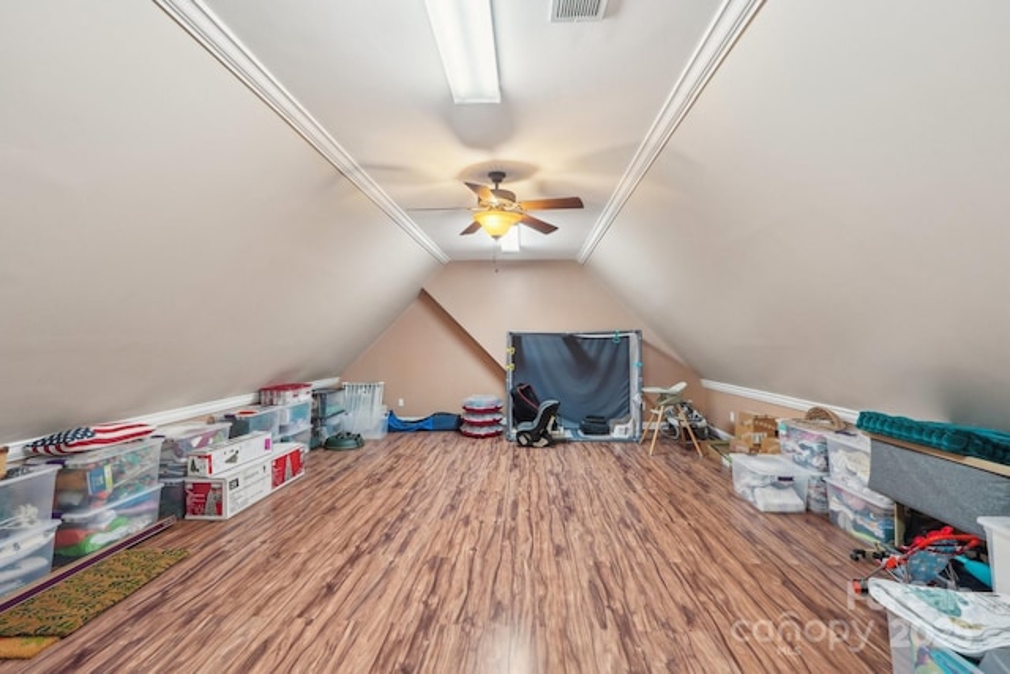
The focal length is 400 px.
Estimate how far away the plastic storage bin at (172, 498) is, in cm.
324.8
